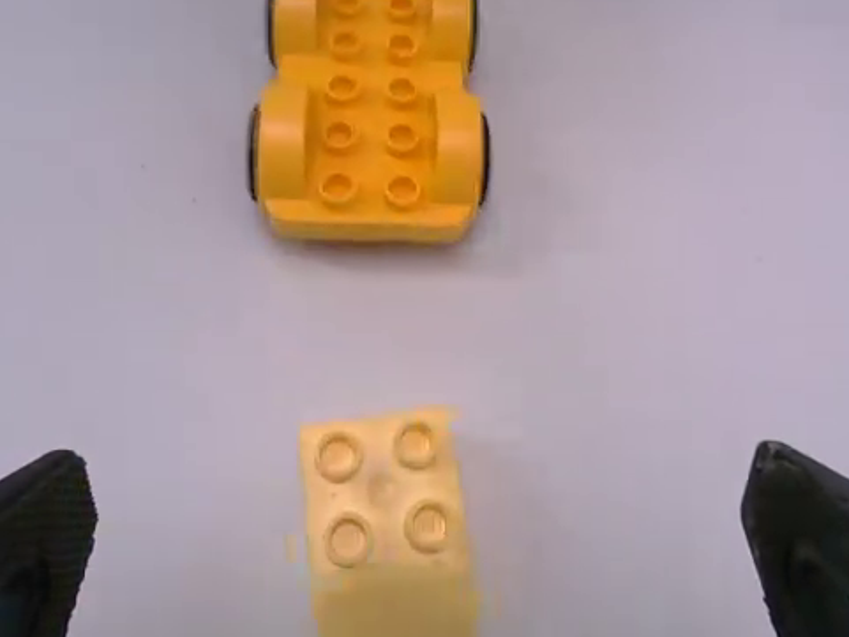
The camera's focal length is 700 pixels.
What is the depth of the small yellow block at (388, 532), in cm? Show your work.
True span ≈ 3.1 cm
Opposite edges: (307, 539), (464, 526)
Apparent span = √((464 - 307)² + (539 - 526)²) = 158 px
Depth = focal length × true span / apparent span = 700 × 3.1 / 158 = 13.7 cm
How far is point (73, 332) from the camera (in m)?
0.17
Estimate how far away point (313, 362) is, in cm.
17.2
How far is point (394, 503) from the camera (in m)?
0.14
